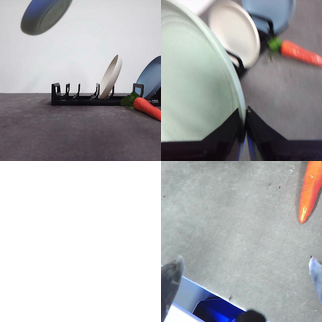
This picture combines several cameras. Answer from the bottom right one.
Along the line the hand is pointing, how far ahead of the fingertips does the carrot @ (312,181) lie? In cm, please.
Around 24.5 cm forward.
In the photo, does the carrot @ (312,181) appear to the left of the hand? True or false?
False
